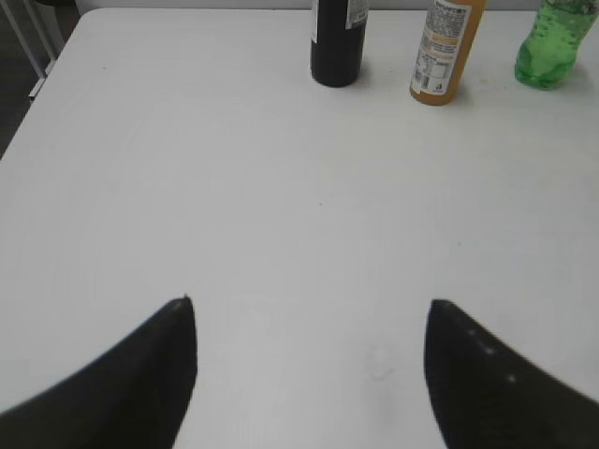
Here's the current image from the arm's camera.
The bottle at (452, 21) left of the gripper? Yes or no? No.
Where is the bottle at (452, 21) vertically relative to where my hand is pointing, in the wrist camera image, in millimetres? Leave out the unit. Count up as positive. 88
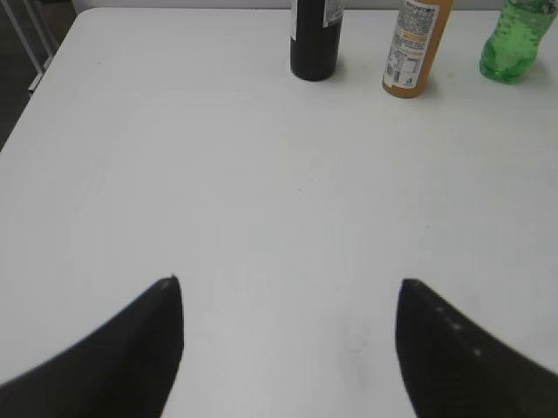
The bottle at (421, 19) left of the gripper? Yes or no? No.
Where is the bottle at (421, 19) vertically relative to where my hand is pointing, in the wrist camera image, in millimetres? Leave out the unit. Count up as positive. 88
